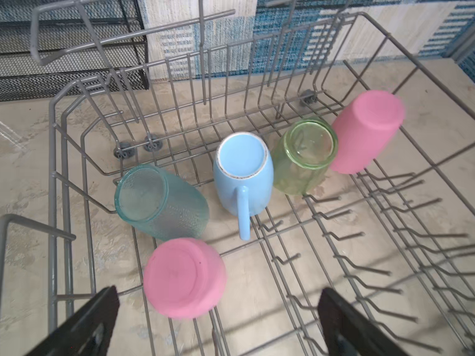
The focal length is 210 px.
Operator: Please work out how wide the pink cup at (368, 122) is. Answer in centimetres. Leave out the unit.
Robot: 7.0
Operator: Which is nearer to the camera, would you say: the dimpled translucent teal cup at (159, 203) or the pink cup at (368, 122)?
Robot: dimpled translucent teal cup
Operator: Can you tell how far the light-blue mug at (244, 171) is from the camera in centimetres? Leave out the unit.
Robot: 22.5
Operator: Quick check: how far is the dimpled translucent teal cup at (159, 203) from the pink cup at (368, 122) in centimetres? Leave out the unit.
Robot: 26.3
